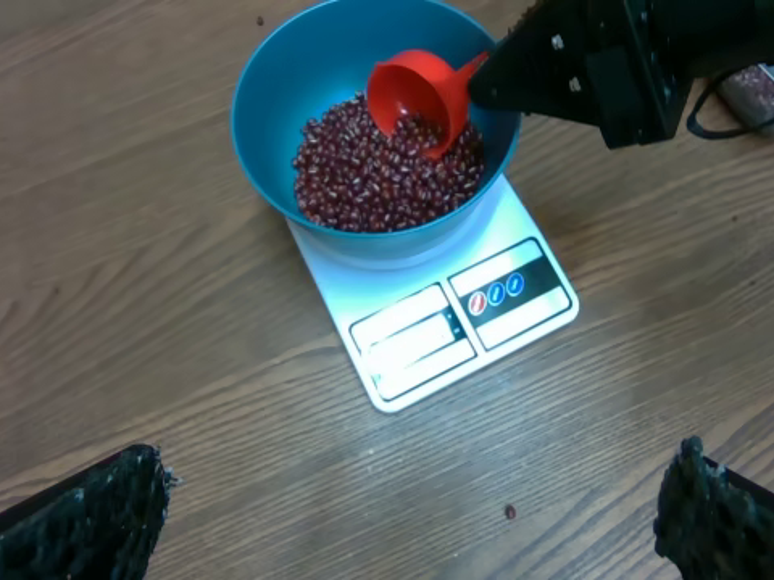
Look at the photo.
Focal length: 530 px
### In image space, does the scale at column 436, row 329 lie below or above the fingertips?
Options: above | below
above

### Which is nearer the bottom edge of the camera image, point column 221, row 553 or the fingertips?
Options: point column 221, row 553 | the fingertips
point column 221, row 553

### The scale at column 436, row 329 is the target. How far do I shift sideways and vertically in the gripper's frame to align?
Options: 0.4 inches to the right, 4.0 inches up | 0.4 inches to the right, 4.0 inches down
0.4 inches to the right, 4.0 inches down

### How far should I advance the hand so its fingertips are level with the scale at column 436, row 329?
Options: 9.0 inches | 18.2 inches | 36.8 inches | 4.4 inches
9.0 inches

